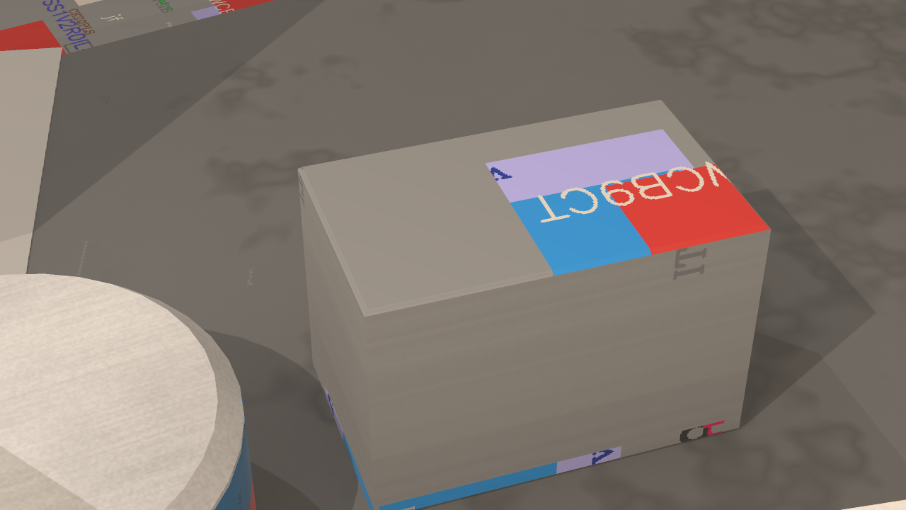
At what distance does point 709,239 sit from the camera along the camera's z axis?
10.22 inches

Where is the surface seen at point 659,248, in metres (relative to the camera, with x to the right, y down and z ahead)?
(0.035, -0.001, 0.257)

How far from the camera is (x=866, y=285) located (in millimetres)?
329

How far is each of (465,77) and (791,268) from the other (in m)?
0.109

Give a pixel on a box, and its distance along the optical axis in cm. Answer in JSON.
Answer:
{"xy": [528, 301], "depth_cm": 25.4}

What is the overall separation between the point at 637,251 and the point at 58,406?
0.101 metres

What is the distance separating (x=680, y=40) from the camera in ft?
1.356

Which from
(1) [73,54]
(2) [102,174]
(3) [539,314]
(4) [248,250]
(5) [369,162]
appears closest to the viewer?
(3) [539,314]

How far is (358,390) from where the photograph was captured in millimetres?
263

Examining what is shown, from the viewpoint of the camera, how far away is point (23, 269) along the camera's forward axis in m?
0.333

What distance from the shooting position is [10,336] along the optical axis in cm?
26.1

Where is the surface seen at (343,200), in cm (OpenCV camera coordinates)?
(-2.0, -1.0, 26.8)

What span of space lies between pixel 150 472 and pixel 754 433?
121 mm

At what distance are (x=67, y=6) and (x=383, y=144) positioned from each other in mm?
1769

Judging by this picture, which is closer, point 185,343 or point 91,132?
point 185,343

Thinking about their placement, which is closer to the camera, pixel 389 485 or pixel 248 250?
pixel 389 485

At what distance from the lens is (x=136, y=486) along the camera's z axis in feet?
0.764

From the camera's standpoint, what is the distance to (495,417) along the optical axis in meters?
0.268
